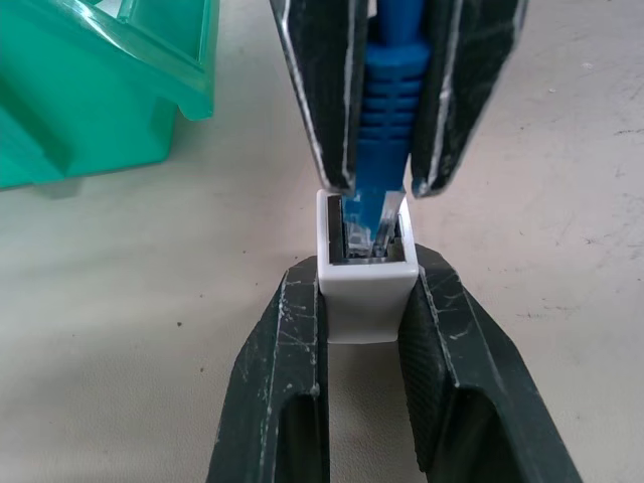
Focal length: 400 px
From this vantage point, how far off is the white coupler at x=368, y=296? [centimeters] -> Approximately 7.7 cm.
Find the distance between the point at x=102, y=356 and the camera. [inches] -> Approximately 3.9 in.
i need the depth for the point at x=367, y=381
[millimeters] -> Approximately 85 mm.
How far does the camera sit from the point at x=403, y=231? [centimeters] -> Approximately 7.9 cm.
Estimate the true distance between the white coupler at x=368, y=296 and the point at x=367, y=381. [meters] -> Approximately 0.021 m.
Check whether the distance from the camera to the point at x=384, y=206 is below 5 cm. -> No.
